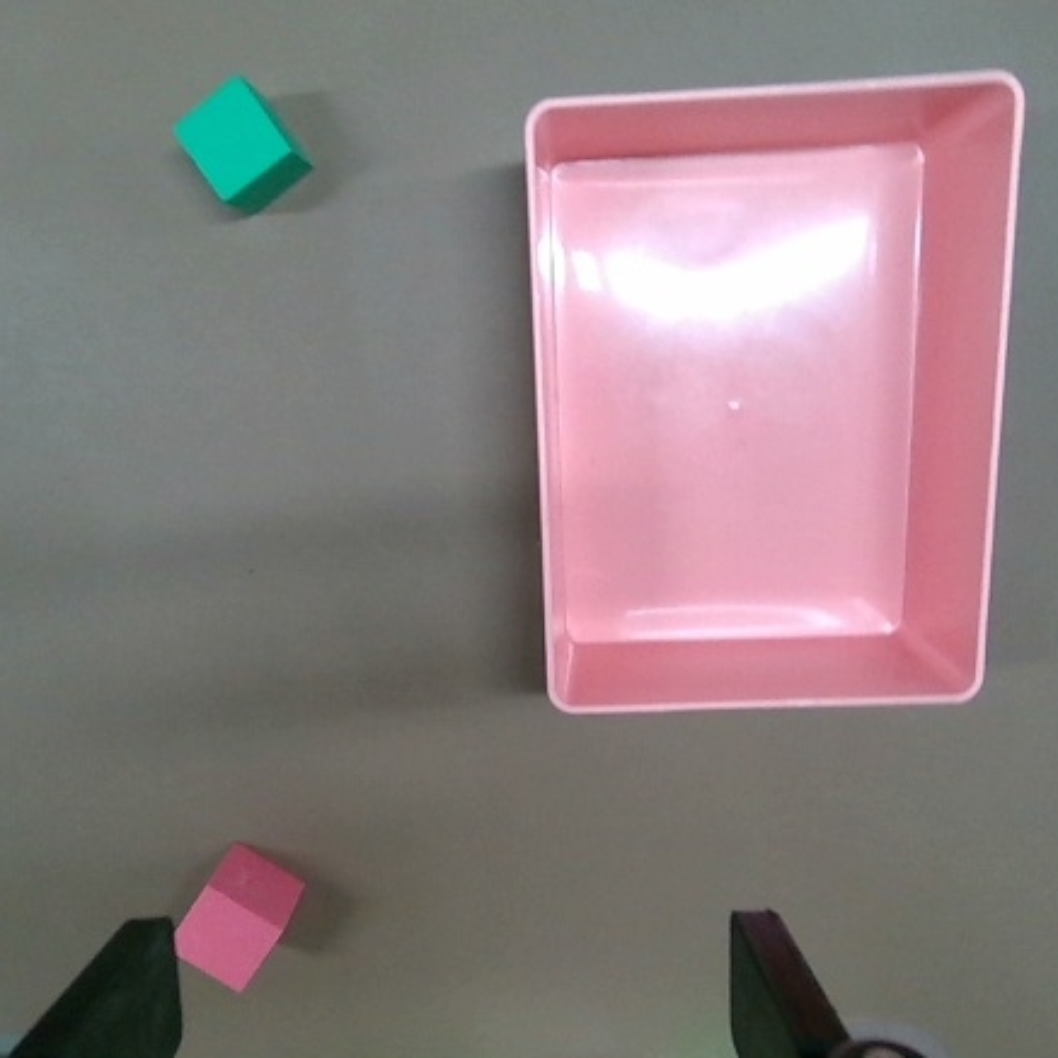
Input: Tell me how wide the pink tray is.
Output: 25.5 centimeters.
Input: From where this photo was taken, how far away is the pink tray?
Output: 55.8 centimeters.
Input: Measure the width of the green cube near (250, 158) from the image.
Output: 5.1 centimeters.
